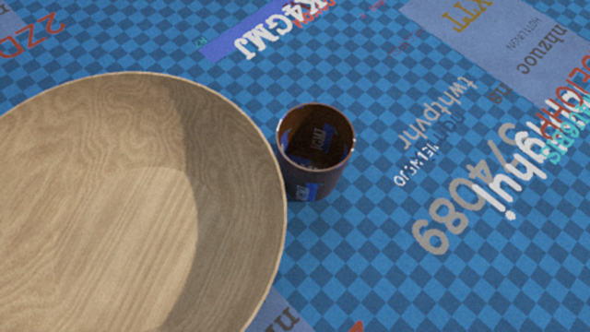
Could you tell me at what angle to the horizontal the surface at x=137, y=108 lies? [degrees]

58 degrees

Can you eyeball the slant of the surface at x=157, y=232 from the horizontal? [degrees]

0 degrees

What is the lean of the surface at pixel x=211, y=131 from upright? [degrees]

34 degrees

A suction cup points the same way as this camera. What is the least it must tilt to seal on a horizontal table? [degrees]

26 degrees

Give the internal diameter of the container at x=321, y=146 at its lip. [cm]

5 cm

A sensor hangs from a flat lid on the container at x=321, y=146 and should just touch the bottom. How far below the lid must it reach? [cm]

6 cm

